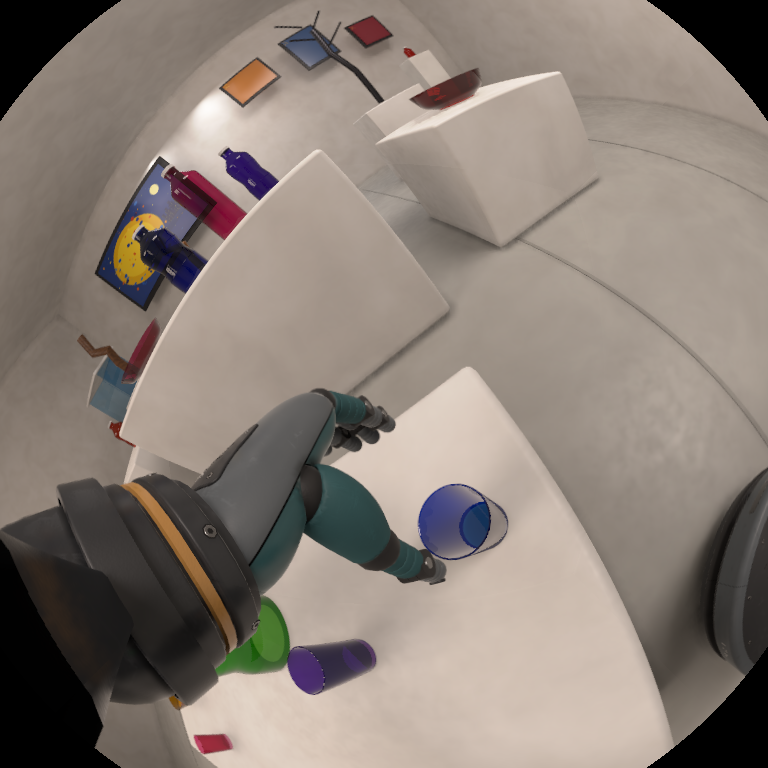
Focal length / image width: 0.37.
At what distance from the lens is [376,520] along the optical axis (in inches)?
3.93

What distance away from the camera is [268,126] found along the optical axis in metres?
2.60

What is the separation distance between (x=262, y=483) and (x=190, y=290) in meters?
0.93

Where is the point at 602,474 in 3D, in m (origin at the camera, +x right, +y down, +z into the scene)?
(0.526, 0.218, 0.506)

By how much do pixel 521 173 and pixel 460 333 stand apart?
0.77 metres

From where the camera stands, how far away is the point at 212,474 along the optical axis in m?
0.08

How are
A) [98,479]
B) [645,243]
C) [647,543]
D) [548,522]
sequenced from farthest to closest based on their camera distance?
[98,479] > [645,243] > [647,543] > [548,522]

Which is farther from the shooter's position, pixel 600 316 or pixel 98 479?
pixel 98 479

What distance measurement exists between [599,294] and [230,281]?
3.924 ft

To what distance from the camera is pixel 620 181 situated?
784mm

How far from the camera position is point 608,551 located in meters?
0.41

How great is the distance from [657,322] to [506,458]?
75.2 cm

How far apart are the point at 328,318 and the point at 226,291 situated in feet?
1.20

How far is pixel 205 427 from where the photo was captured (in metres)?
1.10

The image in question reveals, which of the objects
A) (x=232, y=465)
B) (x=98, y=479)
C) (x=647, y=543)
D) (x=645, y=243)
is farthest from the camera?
(x=98, y=479)

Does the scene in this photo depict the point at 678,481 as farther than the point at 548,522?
Yes

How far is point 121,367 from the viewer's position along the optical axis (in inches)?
83.84

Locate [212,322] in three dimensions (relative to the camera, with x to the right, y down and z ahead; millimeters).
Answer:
(-583, -209, 816)

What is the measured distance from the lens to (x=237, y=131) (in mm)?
2489

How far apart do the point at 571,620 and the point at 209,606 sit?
31.6 centimetres

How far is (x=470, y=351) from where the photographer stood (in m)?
0.94

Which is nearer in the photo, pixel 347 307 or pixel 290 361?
pixel 347 307

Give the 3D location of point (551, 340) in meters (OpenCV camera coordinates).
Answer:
(0.521, -0.135, 0.758)
